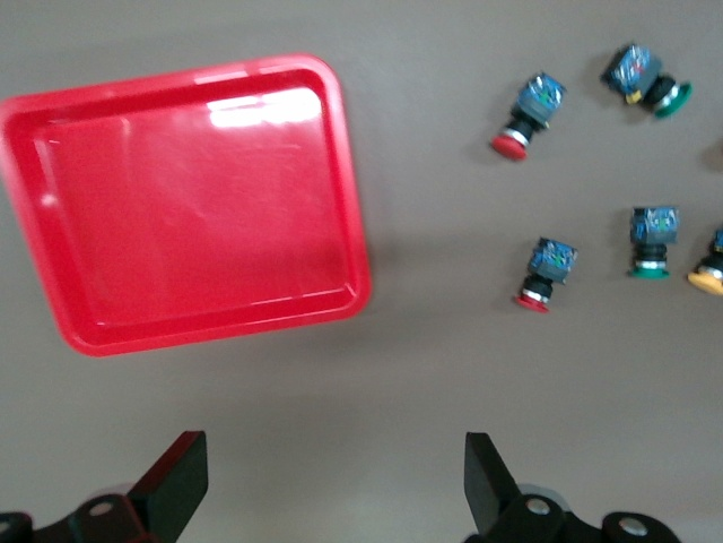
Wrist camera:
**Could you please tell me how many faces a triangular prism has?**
Five faces

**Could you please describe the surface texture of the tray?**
It looks smooth and shiny, like glossy plastic.

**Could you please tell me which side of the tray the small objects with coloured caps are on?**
To its right

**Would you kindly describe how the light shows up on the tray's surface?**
A bright white glare reflects off the glossy surface near its upper right corner.

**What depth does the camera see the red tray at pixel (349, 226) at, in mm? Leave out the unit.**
444

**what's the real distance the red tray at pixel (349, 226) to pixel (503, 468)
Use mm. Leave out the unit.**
341

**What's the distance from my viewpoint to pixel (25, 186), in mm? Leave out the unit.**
418

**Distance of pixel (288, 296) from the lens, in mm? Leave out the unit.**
485

